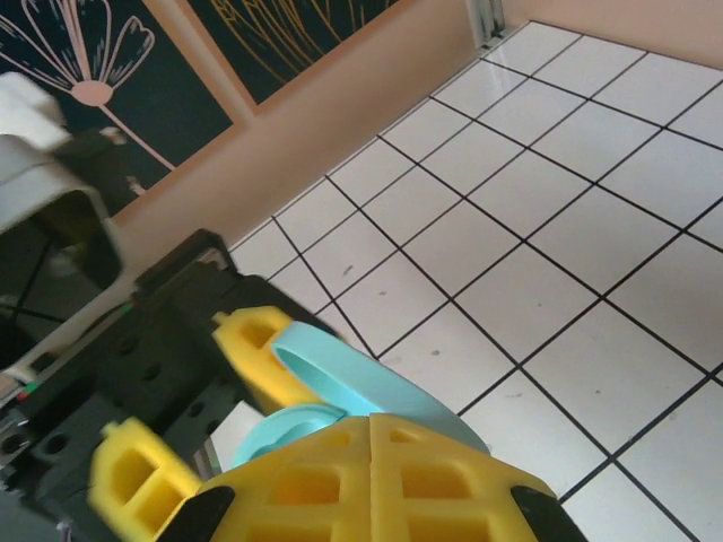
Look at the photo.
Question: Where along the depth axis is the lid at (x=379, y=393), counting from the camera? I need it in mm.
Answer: 99 millimetres

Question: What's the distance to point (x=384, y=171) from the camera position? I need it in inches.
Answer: 24.6 inches

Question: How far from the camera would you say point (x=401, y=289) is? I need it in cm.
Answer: 50.1 centimetres

